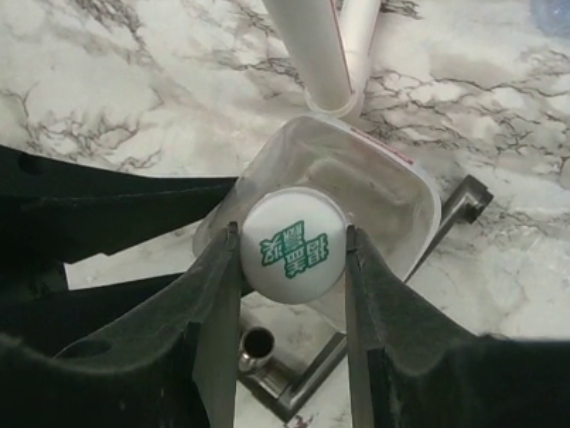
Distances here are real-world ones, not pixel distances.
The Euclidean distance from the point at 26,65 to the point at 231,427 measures four hundred three millimetres.
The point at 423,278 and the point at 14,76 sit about three hundred thirty-nine millimetres from each other.
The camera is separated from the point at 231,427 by one hundred six millimetres.
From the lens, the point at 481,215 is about three hundred fifty-seven millimetres away.
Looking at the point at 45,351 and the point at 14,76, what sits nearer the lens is the point at 45,351.
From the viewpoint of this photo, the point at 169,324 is eighty-eight millimetres away.
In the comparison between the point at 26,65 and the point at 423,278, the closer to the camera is the point at 423,278.
